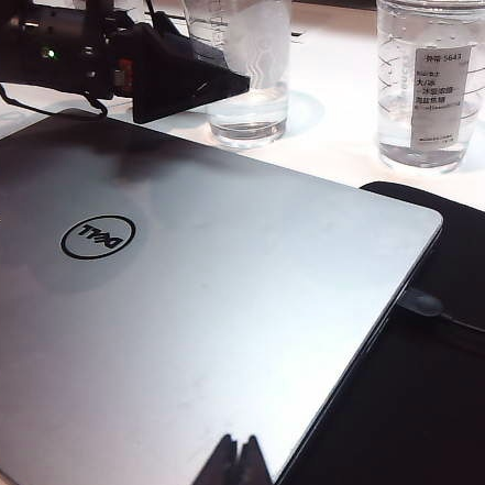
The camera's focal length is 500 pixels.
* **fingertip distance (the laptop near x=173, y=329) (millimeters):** 139
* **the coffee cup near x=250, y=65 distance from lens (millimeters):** 357
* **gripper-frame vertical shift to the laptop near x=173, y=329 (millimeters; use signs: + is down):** 63
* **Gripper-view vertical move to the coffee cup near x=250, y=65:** up
